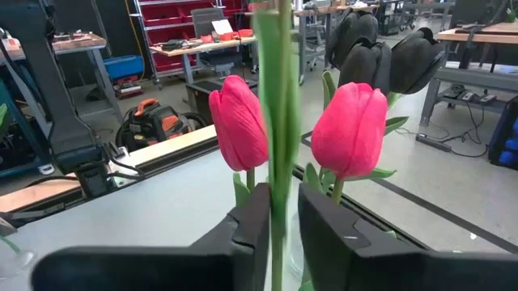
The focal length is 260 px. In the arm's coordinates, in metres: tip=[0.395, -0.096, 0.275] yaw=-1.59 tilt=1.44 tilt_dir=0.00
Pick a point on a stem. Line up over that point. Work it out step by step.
Stem: pixel (338, 182)
Where the gripper would land: (285, 191)
Gap right in the image ≈ 0.029 m
Gap up in the image ≈ 0.026 m
Image right, in the arm's axes = (cos(yaw), sin(yaw)) = (cos(-1.59), sin(-1.59)) = (-0.019, -1.000)
Image up, in the arm's axes = (-sin(yaw), cos(yaw)) = (1.000, -0.019)
Move = gap right × image right + gap up × image up = 0.029 × (-0.019, -1.000) + 0.026 × (1.000, -0.019) = (0.025, -0.029) m
Target = tip + move = (0.395, -0.096) + (0.025, -0.029) = (0.420, -0.125) m
Length of the move = √(0.025² + (-0.029)²) = 0.038 m
Lined up to begin with (within 0.02 m)? 0.038 ≥ 0.02, so no
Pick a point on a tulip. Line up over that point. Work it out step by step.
Tulip: pixel (418, 52)
Where the gripper would land: (285, 191)
Gap right in the image ≈ 0.103 m
Gap up in the image ≈ 0.104 m
Image right, in the arm's axes = (cos(yaw), sin(yaw)) = (cos(-1.59), sin(-1.59)) = (-0.019, -1.000)
Image up, in the arm's axes = (-sin(yaw), cos(yaw)) = (1.000, -0.019)
Move = gap right × image right + gap up × image up = 0.103 × (-0.019, -1.000) + 0.104 × (1.000, -0.019) = (0.102, -0.105) m
Target = tip + move = (0.395, -0.096) + (0.102, -0.105) = (0.497, -0.201) m
Length of the move = √(0.102² + (-0.105)²) = 0.146 m
Lined up to begin with (within 0.02 m)? 0.146 ≥ 0.02, so no
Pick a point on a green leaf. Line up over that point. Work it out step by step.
Green leaf: pixel (394, 124)
Where the gripper would land: (285, 191)
Gap right in the image ≈ 0.098 m
Gap up in the image ≈ 0.115 m
Image right, in the arm's axes = (cos(yaw), sin(yaw)) = (cos(-1.59), sin(-1.59)) = (-0.019, -1.000)
Image up, in the arm's axes = (-sin(yaw), cos(yaw)) = (1.000, -0.019)
Move = gap right × image right + gap up × image up = 0.098 × (-0.019, -1.000) + 0.115 × (1.000, -0.019) = (0.113, -0.100) m
Target = tip + move = (0.395, -0.096) + (0.113, -0.100) = (0.508, -0.196) m
Length of the move = √(0.113² + (-0.100)²) = 0.151 m
Lined up to begin with (within 0.02 m)? 0.151 ≥ 0.02, so no
